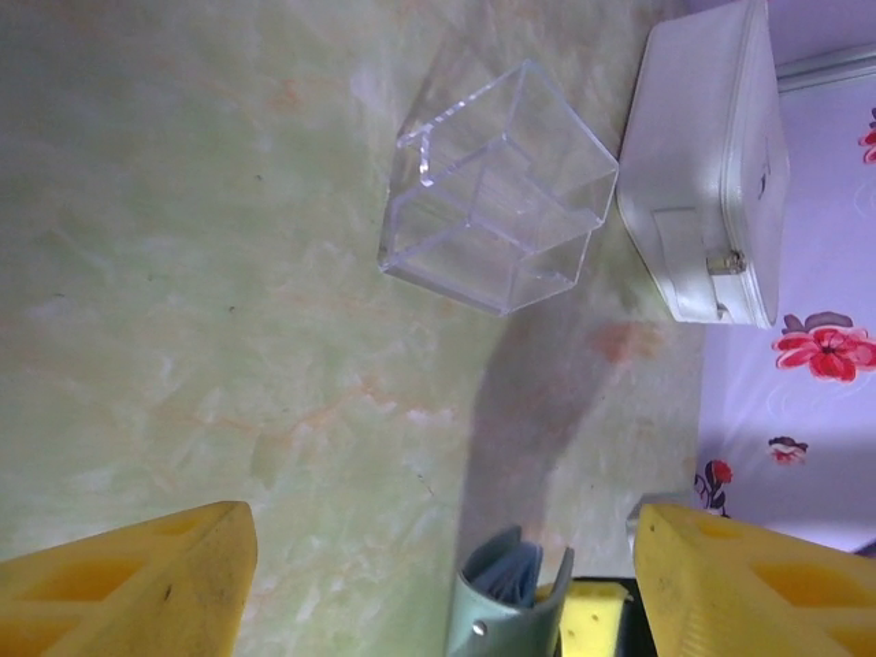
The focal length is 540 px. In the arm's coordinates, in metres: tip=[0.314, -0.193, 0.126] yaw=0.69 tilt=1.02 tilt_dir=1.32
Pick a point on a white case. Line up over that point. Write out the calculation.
White case: pixel (704, 158)
Spot straight below the gripper: (154, 424)
Error right in the image ≈ 0.363 m
Error up in the image ≈ 0.163 m
Image right, in the arm's axes = (cos(yaw), sin(yaw)) = (cos(0.69), sin(0.69)) = (0.771, 0.637)
Image up, in the arm's axes = (-sin(yaw), cos(yaw)) = (-0.637, 0.771)
Move = error right × image right + error up × image up = 0.363 × (0.771, 0.637) + 0.163 × (-0.637, 0.771) = (0.176, 0.357) m
Goal = tip + move = (0.314, -0.193) + (0.176, 0.357) = (0.490, 0.164) m
Length of the move = √(0.176² + 0.357²) = 0.398 m
Already lined up (within 0.02 m)? 0.398 ≥ 0.02, so no
